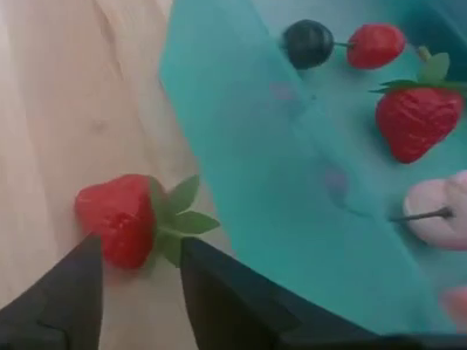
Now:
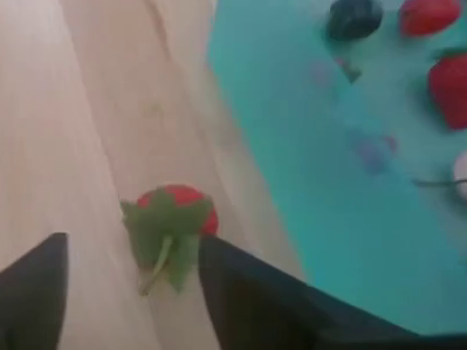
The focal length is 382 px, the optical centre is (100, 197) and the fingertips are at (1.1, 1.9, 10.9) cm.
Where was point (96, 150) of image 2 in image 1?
[29, 163]
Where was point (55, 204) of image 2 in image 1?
out of view
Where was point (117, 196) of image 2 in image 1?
[48, 212]
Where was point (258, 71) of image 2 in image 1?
[214, 88]
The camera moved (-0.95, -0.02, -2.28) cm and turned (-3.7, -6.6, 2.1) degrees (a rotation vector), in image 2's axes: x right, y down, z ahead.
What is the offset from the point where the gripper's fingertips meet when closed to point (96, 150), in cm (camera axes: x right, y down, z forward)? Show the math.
Same point in image 1: (29, 163)
Lens distortion: small
Corrected for the turn = (29, 163) rotated by (3.7, 6.6, -2.1) degrees = (72, 140)
Shift in x = 72 - 96 = -24 px
Pixels from centre = 72 - 100 = -28 px
Depth = (focal length * move right - pixels from centre * move ahead) / shift = (382 * (-0.95) - (-28) * (-2.28)) / (-24) = (-362.9 - 63.84) / (-24) = -426.74 / (-24) = 17.8 cm
Right of the camera = (x - centre x) * depth / focal length = (96 - 100) * 17.8 / 382 = -0.2 cm
Down from the camera = (y - centre y) * depth / focal length = (150 - 197) * 17.8 / 382 = -2.2 cm
From the fingertips = (right, down, depth) - fingertips = (-0.2, -2.2, 17.8) - (1.1, 1.9, 10.9) = (-1.3, -4.1, 6.9) cm
Is that point where the fingertips would close? no
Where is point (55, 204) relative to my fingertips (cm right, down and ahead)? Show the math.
Same point in image 1: out of view, so can't triangulate
Estimated depth ~ 16.4 cm
Right of the camera = (x - centre x) * depth / focal length = (55 - 100) * 16.4 / 382 = -1.9 cm
Down from the camera = (y - centre y) * depth / focal length = (204 - 197) * 16.4 / 382 = 0.3 cm
From the fingertips = (right, down, depth) - fingertips = (-1.9, 0.3, 16.4) - (1.1, 1.9, 10.9) = (-3.0, -1.6, 5.5) cm
Is that point where the fingertips would close? no
